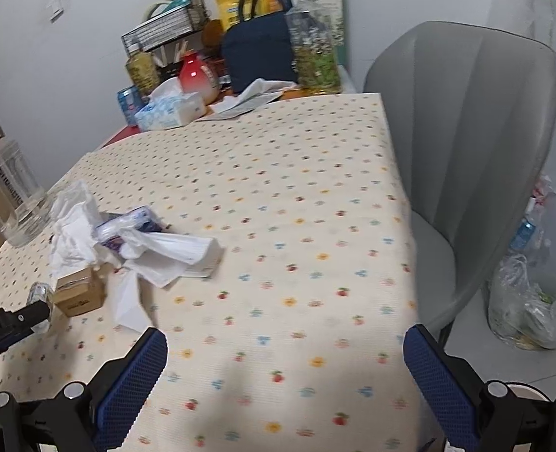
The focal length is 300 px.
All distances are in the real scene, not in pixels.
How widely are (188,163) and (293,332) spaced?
0.32 metres

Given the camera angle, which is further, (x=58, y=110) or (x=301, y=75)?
(x=58, y=110)

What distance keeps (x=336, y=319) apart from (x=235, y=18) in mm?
815

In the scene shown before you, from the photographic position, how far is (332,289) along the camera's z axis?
0.675 feet

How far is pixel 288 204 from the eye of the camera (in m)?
0.29

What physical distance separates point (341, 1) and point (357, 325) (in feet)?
2.92

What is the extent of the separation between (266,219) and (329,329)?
0.429 feet

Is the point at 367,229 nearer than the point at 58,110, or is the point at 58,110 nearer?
the point at 367,229

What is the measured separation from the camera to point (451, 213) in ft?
1.86

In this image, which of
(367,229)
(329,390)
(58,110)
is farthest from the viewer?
(58,110)

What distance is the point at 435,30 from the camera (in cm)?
49.4

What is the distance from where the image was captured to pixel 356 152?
349 millimetres

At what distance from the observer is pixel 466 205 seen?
20.00 inches

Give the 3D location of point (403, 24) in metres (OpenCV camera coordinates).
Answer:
(0.393, -0.653, 0.739)

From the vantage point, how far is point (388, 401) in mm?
138

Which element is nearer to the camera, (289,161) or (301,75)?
(289,161)

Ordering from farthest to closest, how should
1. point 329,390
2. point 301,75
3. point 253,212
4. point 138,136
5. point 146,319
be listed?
point 138,136 > point 301,75 > point 253,212 > point 146,319 > point 329,390

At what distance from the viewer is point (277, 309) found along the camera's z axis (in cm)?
20.2

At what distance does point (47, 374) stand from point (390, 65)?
79.2 cm

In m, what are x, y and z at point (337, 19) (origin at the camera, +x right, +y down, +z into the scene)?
(0.171, -0.612, 0.720)

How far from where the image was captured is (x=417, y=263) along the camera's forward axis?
0.57 meters

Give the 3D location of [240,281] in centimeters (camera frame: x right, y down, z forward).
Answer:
(-2.9, 4.3, 23.0)

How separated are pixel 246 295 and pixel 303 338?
0.06m
